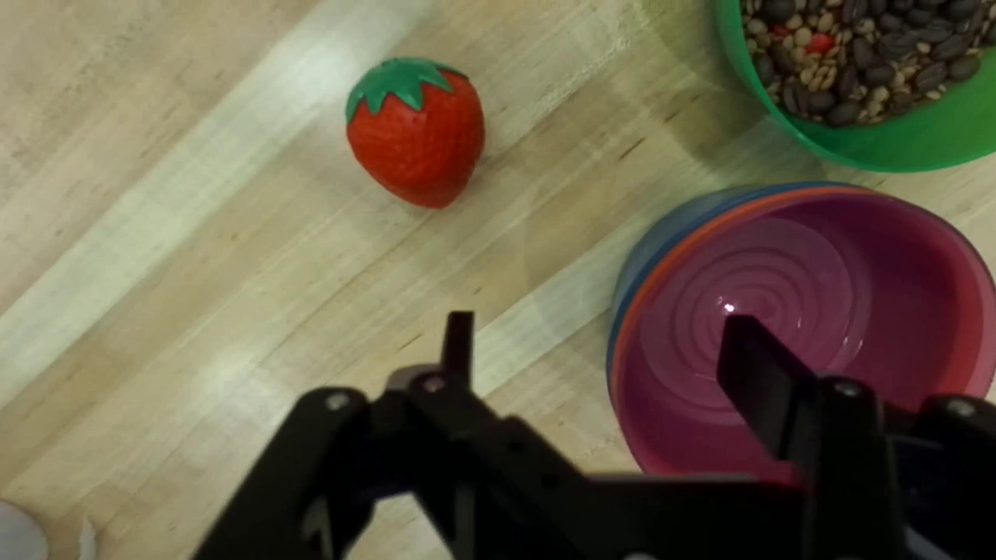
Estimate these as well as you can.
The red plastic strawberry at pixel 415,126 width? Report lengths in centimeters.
4.5 centimetres.
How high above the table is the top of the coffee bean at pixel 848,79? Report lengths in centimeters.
2.0 centimetres.
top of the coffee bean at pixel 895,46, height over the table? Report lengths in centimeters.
2.0 centimetres.
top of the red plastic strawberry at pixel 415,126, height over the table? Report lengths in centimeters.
4.3 centimetres.
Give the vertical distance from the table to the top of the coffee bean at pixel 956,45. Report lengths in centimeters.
2.0 centimetres.
